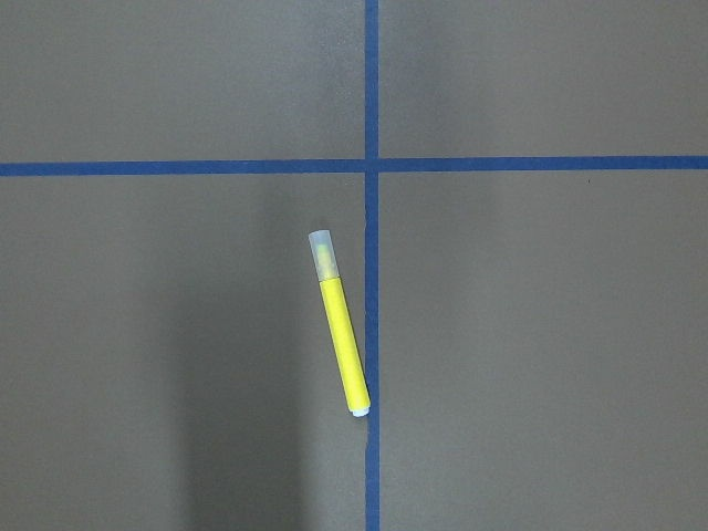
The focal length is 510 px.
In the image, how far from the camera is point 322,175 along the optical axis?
1.248 ft

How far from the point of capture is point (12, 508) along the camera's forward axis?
0.372m

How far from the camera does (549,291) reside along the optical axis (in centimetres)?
37.4

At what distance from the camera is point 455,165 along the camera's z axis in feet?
1.243

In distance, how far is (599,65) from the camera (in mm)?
380

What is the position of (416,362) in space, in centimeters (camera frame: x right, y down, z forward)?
(4.6, 7.2, 37.3)

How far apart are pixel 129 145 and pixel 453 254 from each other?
25.5 centimetres

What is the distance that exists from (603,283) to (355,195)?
0.193m

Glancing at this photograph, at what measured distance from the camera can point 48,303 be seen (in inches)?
14.94

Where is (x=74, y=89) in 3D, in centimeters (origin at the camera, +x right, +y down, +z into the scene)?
(-21.2, -13.3, 38.6)

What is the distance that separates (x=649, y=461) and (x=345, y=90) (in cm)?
35.1

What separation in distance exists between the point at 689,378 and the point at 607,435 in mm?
73

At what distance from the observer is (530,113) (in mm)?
380

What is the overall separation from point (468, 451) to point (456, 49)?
29.8cm

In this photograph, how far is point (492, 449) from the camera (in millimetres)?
369

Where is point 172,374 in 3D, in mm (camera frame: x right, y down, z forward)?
(-134, 82, 375)

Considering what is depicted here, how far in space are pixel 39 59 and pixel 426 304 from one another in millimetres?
348

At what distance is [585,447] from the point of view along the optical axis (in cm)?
36.8
